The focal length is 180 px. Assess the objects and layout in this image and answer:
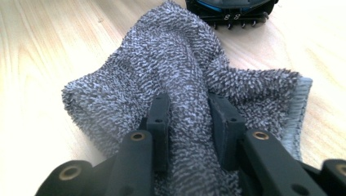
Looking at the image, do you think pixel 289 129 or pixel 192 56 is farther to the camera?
pixel 192 56

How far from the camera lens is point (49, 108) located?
0.137 metres

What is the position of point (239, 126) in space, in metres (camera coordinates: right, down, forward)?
(0.027, 0.011, 0.071)

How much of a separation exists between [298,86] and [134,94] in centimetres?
8.6

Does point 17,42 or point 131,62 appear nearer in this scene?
point 131,62

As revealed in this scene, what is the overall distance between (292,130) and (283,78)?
0.025 m

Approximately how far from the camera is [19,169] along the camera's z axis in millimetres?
119

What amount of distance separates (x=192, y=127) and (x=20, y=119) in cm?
13.8

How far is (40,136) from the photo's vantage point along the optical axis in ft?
0.418

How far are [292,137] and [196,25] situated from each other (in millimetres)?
81

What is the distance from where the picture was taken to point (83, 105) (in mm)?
94

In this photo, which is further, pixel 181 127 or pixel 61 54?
pixel 61 54

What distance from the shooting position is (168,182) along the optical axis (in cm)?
7.4

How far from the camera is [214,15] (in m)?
0.116

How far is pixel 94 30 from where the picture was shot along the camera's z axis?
0.556 ft

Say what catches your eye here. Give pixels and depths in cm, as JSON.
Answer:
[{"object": "grey cloth", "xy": [180, 68], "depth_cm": 9.8}]

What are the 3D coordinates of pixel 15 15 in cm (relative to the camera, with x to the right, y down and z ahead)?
(-17.7, -9.3, 19.9)

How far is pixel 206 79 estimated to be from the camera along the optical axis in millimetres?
101
